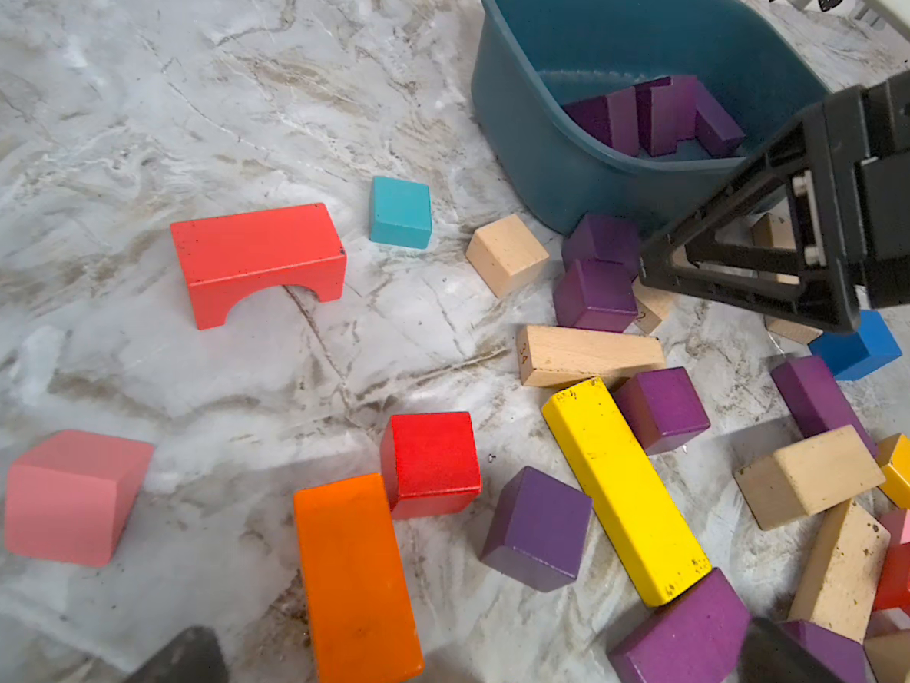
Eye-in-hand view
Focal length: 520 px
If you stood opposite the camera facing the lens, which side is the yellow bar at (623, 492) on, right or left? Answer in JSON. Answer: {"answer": "left"}
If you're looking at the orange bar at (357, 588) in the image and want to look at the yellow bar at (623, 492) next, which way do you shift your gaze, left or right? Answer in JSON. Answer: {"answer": "right"}
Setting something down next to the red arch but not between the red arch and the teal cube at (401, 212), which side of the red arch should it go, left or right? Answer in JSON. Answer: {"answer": "left"}
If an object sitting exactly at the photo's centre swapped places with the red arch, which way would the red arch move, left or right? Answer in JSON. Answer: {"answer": "right"}
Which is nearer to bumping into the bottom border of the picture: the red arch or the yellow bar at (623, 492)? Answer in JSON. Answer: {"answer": "the yellow bar"}
